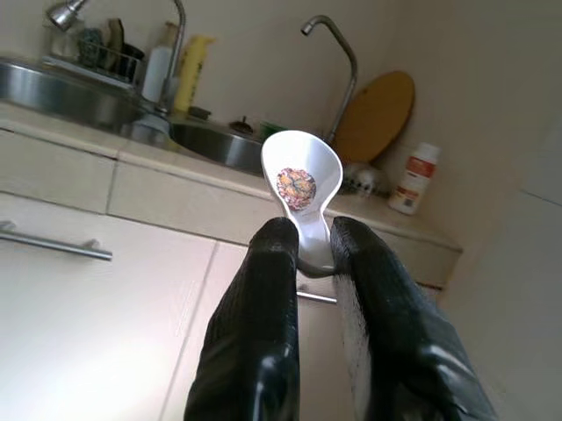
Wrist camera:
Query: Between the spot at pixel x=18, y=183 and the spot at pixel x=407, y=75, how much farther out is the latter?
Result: Approximately 45.1 centimeters
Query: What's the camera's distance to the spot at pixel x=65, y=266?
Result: Approximately 45.2 centimeters
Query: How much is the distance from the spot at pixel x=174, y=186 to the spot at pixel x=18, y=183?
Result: Approximately 17.0 centimeters
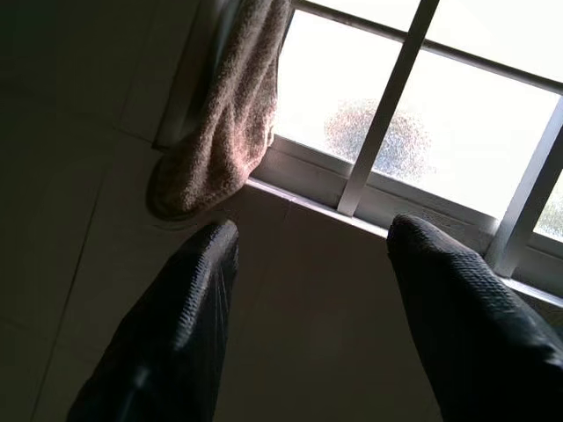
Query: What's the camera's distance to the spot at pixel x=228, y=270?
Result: Approximately 8.9 centimeters
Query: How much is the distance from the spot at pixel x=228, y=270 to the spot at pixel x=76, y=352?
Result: Approximately 40.3 centimeters
